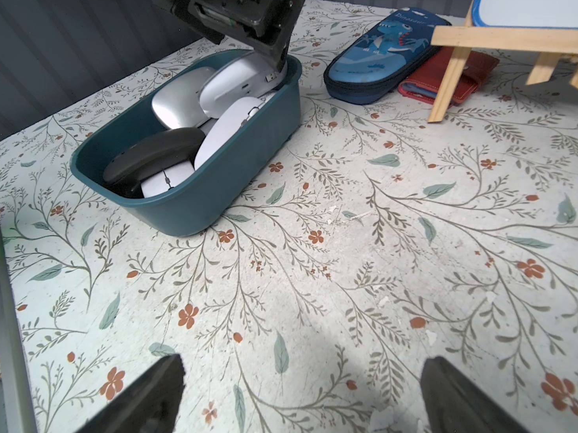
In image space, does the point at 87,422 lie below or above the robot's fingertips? Below.
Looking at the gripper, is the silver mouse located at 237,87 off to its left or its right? Left.
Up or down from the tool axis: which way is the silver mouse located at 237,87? Up.
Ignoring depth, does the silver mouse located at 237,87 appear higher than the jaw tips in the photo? Yes.
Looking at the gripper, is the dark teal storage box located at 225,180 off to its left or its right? Left.
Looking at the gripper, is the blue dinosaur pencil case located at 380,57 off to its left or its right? Right.
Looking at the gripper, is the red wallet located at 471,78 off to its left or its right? Right.
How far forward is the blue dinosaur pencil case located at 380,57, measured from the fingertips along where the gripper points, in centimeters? 33.6 centimeters.
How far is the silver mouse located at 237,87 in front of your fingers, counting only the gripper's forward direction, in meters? 0.251 meters.
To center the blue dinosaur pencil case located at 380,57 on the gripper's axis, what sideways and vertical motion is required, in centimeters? Right 9.6 centimeters; up 11.0 centimeters.
